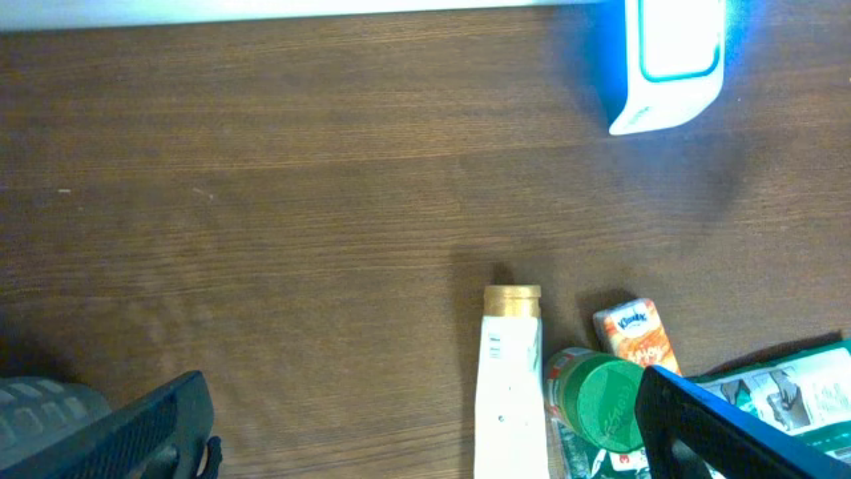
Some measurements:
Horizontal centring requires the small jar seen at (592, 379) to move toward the left.
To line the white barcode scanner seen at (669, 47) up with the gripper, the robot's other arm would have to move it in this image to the left.
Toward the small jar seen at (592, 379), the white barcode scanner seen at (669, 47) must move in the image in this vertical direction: down.
